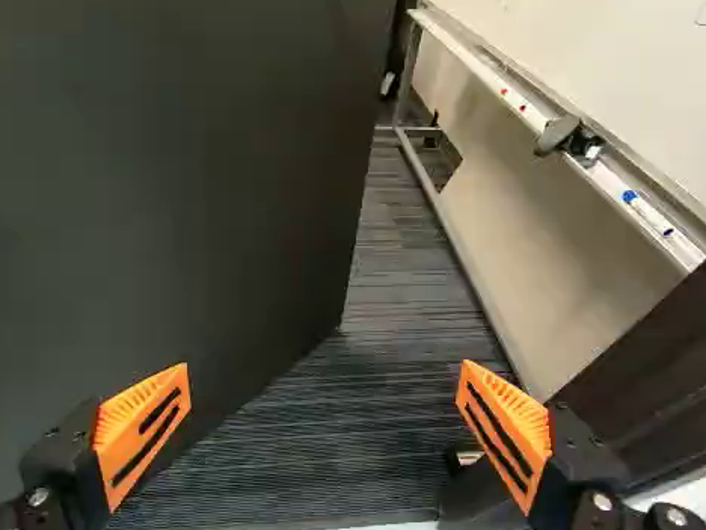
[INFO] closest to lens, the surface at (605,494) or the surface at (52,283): the surface at (605,494)
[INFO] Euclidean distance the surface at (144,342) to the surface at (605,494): 25.5 in
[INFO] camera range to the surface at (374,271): 58.8 in
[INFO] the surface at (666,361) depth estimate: 14.4 in
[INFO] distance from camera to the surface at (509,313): 50.8 in
